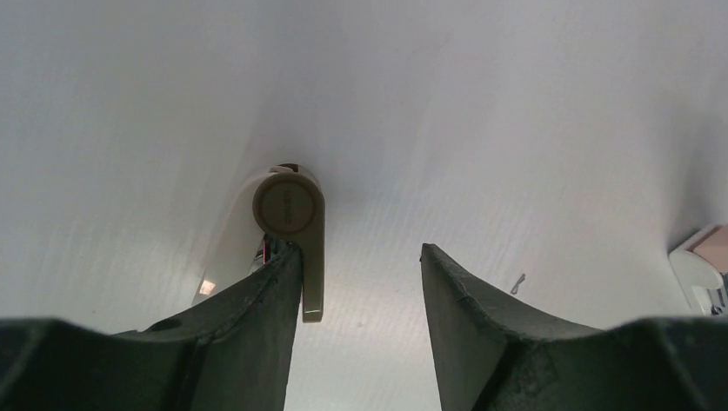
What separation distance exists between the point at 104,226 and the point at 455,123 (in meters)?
0.154

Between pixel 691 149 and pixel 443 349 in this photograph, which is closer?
pixel 443 349

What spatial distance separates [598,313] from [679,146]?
0.100 meters

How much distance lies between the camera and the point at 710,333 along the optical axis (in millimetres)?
33

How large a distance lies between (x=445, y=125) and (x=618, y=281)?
0.457ft

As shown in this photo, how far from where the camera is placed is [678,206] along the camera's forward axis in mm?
205

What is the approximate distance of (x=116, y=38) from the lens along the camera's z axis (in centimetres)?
13.7

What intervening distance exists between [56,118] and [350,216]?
0.118 m

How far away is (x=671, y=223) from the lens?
0.677ft

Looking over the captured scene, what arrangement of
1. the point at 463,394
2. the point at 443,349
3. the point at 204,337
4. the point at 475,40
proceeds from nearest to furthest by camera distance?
the point at 204,337, the point at 463,394, the point at 443,349, the point at 475,40

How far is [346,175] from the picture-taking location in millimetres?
165

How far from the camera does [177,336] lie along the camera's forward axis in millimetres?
61

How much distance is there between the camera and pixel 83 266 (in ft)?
0.501

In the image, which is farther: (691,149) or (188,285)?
(691,149)

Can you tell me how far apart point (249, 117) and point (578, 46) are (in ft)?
0.499

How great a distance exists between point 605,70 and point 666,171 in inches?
2.70

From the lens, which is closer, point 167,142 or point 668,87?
point 167,142

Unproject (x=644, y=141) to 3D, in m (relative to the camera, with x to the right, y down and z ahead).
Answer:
(0.145, -0.033, 0.191)

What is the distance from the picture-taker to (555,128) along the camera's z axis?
0.589ft

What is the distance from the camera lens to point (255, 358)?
0.272 feet

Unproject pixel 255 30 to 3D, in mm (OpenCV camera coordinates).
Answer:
(-42, -68, 145)

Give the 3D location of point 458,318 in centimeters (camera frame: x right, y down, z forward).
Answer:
(2.2, 2.7, 8.7)

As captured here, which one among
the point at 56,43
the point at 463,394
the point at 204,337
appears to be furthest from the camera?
the point at 56,43
